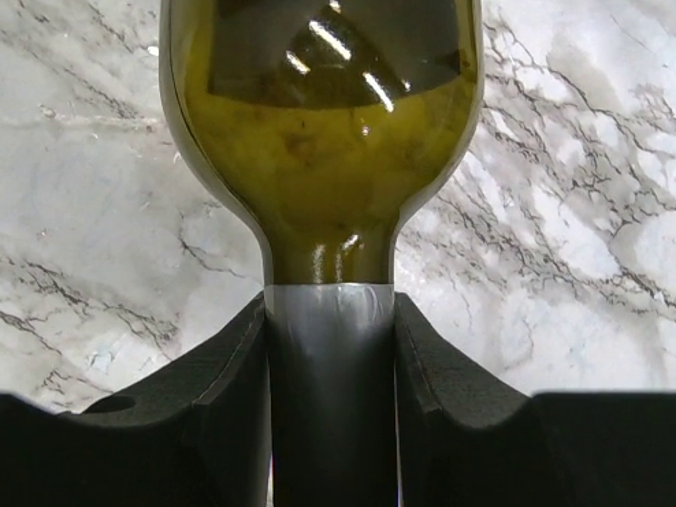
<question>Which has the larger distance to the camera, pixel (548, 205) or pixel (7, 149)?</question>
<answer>Pixel (548, 205)</answer>
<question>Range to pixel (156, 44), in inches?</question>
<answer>Around 8.7 inches</answer>
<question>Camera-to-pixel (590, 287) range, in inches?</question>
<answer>Around 11.8 inches</answer>
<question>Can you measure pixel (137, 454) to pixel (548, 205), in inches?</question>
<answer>Around 10.6 inches</answer>
